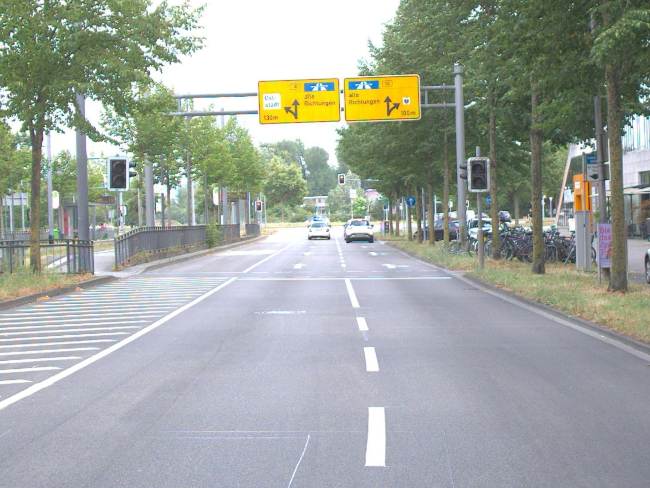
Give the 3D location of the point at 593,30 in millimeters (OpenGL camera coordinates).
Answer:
(4989, 3930, -29006)

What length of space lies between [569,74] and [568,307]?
999 cm

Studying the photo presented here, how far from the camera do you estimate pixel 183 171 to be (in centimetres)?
6665

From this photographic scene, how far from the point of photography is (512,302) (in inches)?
1121

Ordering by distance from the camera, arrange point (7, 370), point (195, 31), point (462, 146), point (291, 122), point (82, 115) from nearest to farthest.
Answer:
point (7, 370) < point (82, 115) < point (195, 31) < point (291, 122) < point (462, 146)

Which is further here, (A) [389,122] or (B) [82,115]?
(A) [389,122]

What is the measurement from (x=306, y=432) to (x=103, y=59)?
2502 cm

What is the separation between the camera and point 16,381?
14.7 metres

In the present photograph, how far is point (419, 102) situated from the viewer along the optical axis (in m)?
61.5

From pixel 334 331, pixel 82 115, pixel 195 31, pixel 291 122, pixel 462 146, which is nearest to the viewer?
pixel 334 331

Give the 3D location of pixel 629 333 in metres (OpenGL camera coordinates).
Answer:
(3.79, -1.10, -19.49)

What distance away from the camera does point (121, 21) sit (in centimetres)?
3574

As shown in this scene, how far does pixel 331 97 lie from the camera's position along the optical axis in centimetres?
6149

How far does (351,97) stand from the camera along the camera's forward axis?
202 ft

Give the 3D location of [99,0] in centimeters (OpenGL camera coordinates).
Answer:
(-495, 531, -3426)

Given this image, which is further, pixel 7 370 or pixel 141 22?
pixel 141 22

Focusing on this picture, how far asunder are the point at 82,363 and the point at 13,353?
1664mm

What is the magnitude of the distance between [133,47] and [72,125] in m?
2.99

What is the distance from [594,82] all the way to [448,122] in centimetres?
3830

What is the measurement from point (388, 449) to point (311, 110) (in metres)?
51.6

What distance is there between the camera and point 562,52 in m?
29.3

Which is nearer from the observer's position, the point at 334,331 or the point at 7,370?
the point at 7,370

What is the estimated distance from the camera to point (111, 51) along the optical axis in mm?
35220
